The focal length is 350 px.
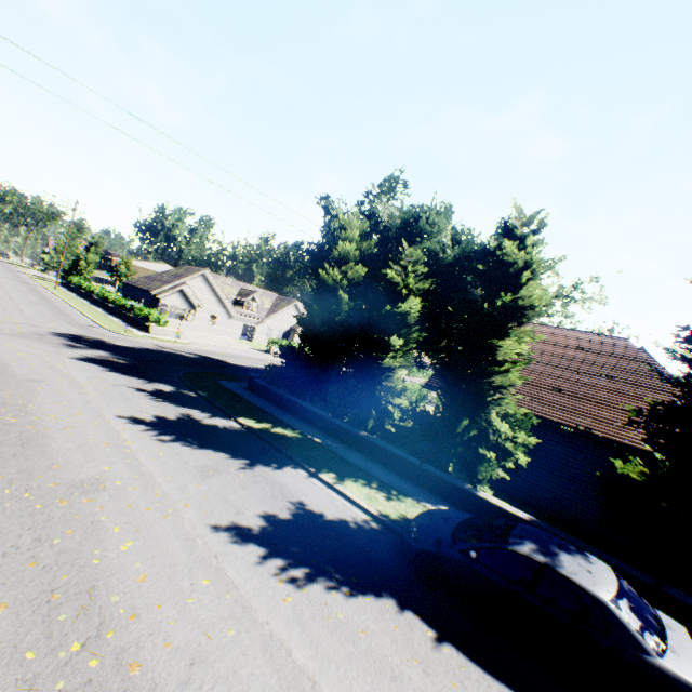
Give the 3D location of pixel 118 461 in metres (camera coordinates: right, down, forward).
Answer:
(-5.67, 2.87, 8.62)

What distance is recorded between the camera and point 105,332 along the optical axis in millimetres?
25297

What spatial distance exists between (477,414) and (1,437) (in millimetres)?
14191

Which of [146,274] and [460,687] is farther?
[146,274]

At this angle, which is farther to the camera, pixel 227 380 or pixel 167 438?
pixel 227 380

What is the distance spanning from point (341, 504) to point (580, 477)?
364 inches

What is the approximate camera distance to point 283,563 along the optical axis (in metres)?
6.62

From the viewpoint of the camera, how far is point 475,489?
1116 centimetres

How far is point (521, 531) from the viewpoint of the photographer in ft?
23.1

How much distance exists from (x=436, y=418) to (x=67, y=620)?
10324 mm

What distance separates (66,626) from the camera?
443 centimetres

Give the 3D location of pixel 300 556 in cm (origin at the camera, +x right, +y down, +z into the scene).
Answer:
(-92, 423, 696)

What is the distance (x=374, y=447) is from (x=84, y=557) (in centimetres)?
974

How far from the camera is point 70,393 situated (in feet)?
39.9

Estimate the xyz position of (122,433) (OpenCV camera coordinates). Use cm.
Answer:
(-658, 257, 1020)

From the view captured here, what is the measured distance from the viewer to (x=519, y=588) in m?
6.14

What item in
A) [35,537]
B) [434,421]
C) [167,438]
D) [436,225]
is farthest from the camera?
[436,225]

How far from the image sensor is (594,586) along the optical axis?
5789 millimetres

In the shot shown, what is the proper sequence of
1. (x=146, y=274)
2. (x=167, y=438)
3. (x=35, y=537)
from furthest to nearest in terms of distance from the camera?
(x=146, y=274), (x=167, y=438), (x=35, y=537)

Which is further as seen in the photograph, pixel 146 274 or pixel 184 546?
pixel 146 274

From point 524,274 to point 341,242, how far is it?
8.61 meters

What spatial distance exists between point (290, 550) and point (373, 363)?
9.55m

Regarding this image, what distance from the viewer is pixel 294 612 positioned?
5.59m
